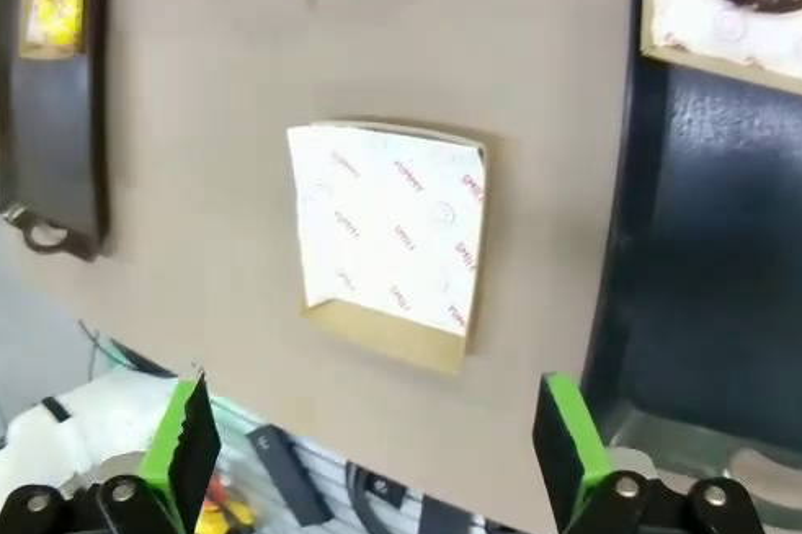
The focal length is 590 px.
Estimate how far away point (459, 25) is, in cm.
34.3
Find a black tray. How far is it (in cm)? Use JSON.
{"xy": [51, 141], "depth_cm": 62.8}
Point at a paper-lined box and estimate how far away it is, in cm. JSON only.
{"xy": [387, 196], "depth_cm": 38.7}
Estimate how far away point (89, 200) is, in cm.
59.8
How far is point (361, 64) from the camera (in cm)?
38.6
